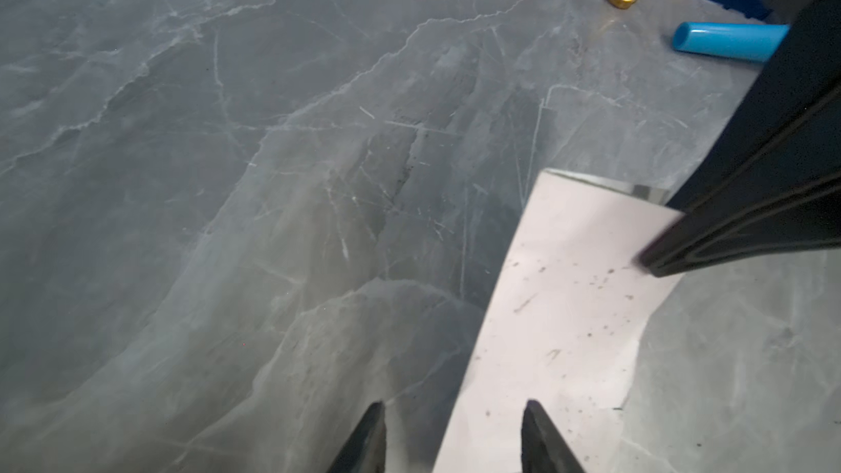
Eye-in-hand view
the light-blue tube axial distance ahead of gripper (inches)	11
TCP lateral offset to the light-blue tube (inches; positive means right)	10
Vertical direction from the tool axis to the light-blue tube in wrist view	up
